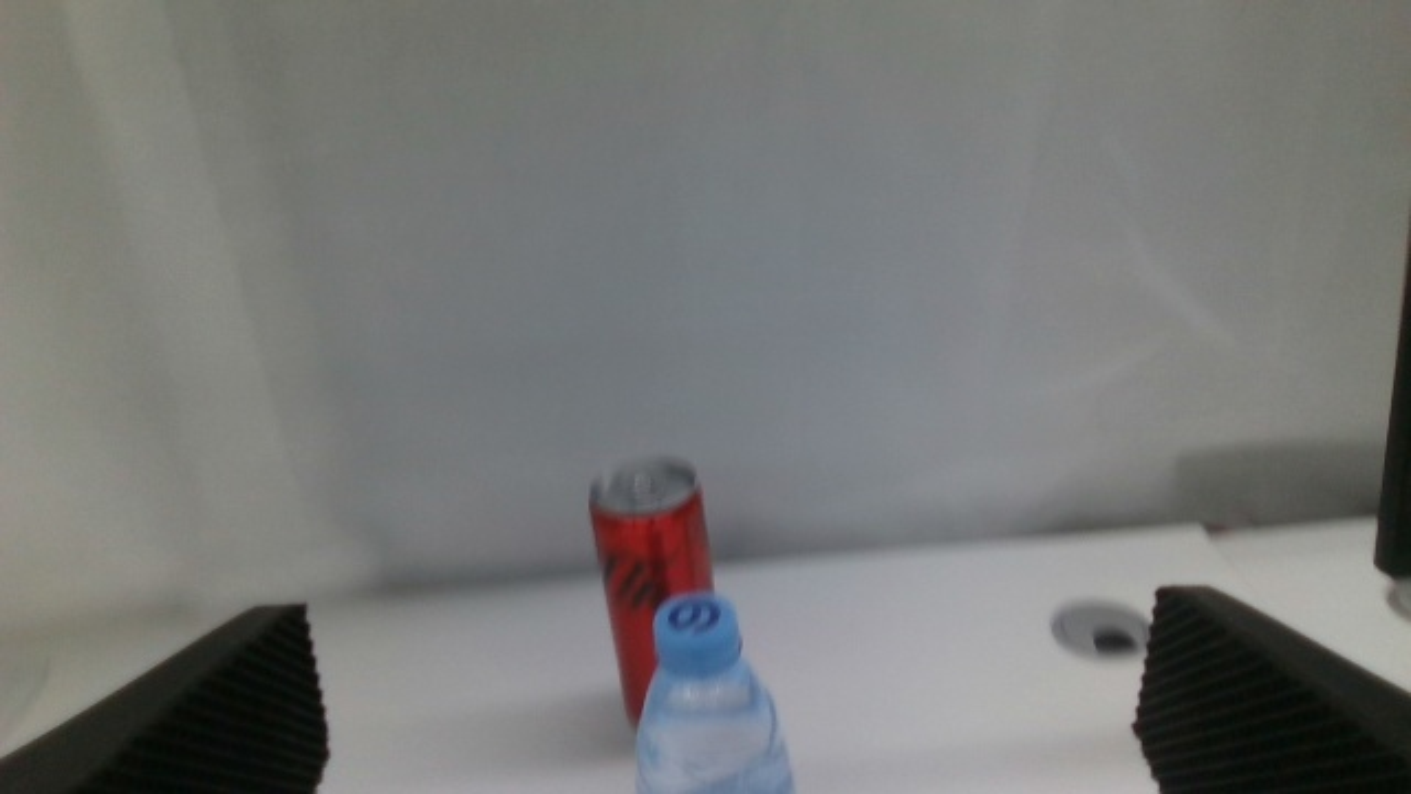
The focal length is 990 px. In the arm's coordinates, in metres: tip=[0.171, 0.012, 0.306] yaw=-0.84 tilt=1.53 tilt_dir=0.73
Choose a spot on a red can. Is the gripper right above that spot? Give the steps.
Red can: pixel (644, 503)
Where the gripper would land: below the picture
Offset right in the picture: about -0.046 m
Offset up in the picture: about 0.326 m
Picture right, in the arm's axes = (cos(yaw), sin(yaw)) = (cos(-0.84), sin(-0.84)) = (0.667, -0.745)
Picture up, in the arm's axes = (-sin(yaw), cos(yaw)) = (0.745, 0.667)
Move = offset right * picture right + offset up * picture up = -0.046 * (0.667, -0.745) + 0.326 * (0.745, 0.667) = (0.212, 0.252) m
New position = tip + move = (0.171, 0.012) + (0.212, 0.252) = (0.383, 0.264) m
Length of the move = sqrt(0.212^2 + 0.252^2) = 0.329 m
Lined up (within 0.02 m)? 0.329 >= 0.02, so no
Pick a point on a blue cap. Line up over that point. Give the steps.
Blue cap: pixel (697, 625)
Where the gripper would land: below the picture
Offset right in the picture: about -0.019 m
Offset up in the picture: about 0.204 m
Picture right, in the arm's axes = (cos(yaw), sin(yaw)) = (cos(-0.84), sin(-0.84)) = (0.667, -0.745)
Picture up, in the arm's axes = (-sin(yaw), cos(yaw)) = (0.745, 0.667)
Move = offset right * picture right + offset up * picture up = -0.019 * (0.667, -0.745) + 0.204 * (0.745, 0.667) = (0.139, 0.150) m
New position = tip + move = (0.171, 0.012) + (0.139, 0.150) = (0.310, 0.162) m
Length of the move = sqrt(0.139^2 + 0.150^2) = 0.205 m
Already lined up (within 0.02 m)? 0.205 >= 0.02, so no
